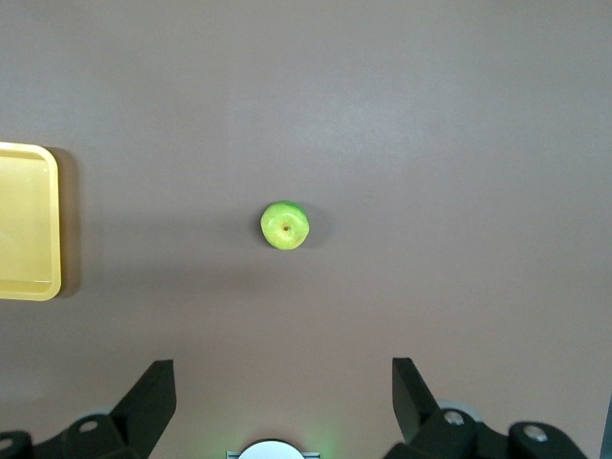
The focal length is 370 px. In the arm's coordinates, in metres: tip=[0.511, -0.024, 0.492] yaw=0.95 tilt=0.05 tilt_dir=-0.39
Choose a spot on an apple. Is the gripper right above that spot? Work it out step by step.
Apple: pixel (285, 227)
Going straight down, the gripper lands at: (295, 224)
Offset right in the picture: about -0.017 m
Offset up in the picture: about -0.006 m
Picture right, in the arm's axes = (cos(yaw), sin(yaw)) = (cos(0.95), sin(0.95)) = (0.582, 0.813)
Picture up, in the arm's axes = (-sin(yaw), cos(yaw)) = (-0.813, 0.582)
Move = offset right * picture right + offset up * picture up = -0.017 * (0.582, 0.813) + (-0.006) * (-0.813, 0.582) = (-0.005, -0.017) m
Target = tip + move = (0.511, -0.024) + (-0.005, -0.017) = (0.506, -0.041) m
Distance to move = sqrt((-0.005)^2 + (-0.017)^2) = 0.018 m
Lined up (within 0.02 m)? 0.018 < 0.02, so yes
